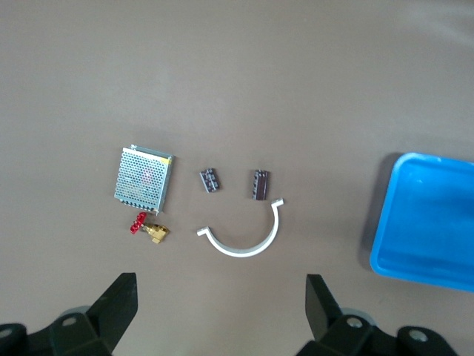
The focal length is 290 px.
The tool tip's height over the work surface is 18 in.
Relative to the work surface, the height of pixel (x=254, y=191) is 1 in.
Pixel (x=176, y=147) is 0 in above the work surface.
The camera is 24 in above the work surface.
